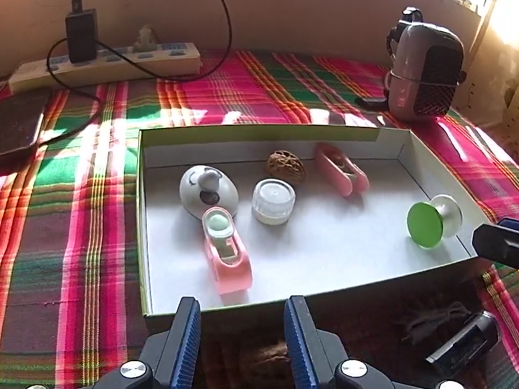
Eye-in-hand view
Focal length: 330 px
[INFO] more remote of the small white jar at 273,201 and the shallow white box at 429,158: shallow white box
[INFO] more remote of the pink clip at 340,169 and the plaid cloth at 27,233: pink clip
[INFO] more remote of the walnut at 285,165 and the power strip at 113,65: power strip
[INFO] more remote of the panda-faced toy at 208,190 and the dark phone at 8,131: dark phone
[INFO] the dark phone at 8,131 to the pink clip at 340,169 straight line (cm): 30.4
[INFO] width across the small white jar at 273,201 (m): 0.027
